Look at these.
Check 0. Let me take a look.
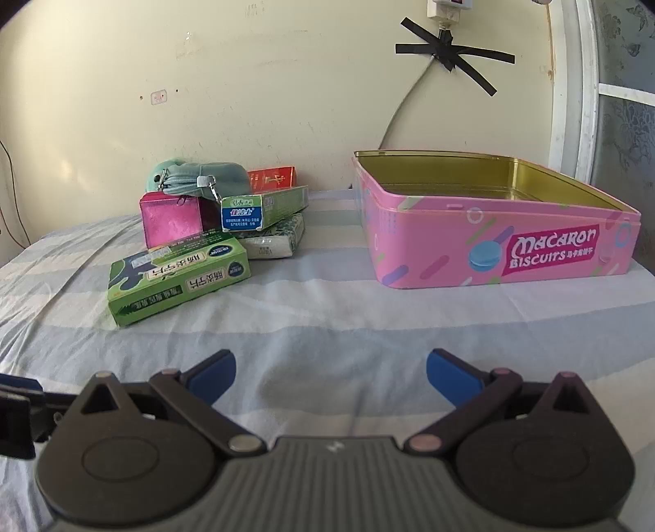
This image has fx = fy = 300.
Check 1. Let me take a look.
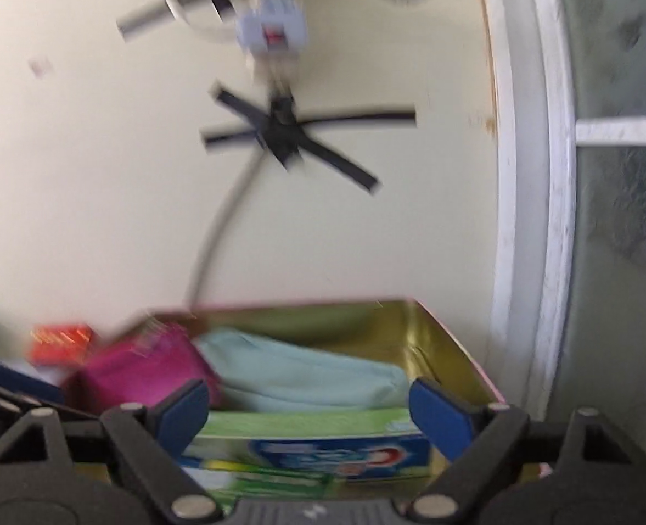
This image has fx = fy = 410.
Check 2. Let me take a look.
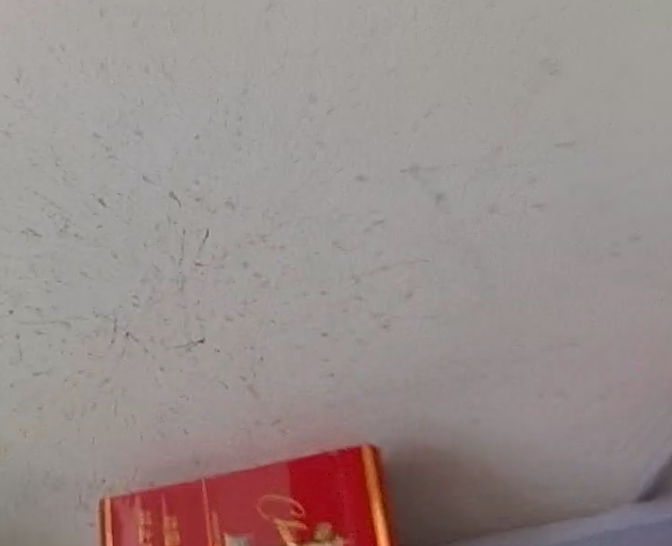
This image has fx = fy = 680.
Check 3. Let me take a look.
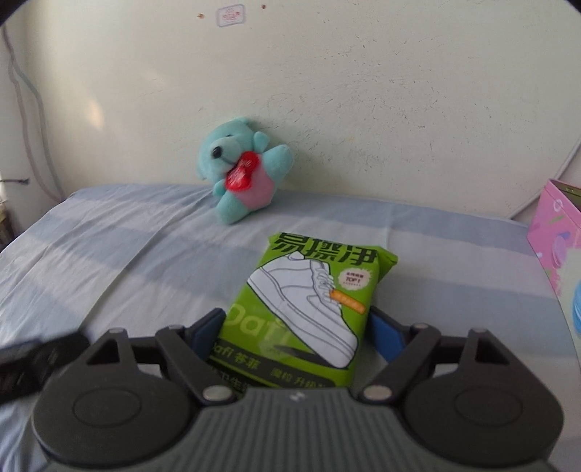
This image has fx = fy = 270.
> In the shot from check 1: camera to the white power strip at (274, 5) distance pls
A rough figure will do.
35 centimetres
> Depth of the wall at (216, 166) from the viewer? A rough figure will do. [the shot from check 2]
17 centimetres
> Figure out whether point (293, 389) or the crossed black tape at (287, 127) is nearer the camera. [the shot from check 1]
point (293, 389)
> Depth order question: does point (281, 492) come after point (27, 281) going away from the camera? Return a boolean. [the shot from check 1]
false
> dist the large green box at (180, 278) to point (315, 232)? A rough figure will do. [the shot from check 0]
16 centimetres
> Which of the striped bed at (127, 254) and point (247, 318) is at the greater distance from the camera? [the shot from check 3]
the striped bed at (127, 254)
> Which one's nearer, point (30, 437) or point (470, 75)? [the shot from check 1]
point (30, 437)
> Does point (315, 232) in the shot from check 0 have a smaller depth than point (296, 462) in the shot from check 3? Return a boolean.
false
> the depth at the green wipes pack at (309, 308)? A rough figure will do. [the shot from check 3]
11 centimetres
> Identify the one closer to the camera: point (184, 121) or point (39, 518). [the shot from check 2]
point (184, 121)
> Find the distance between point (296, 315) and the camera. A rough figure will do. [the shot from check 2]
19 centimetres
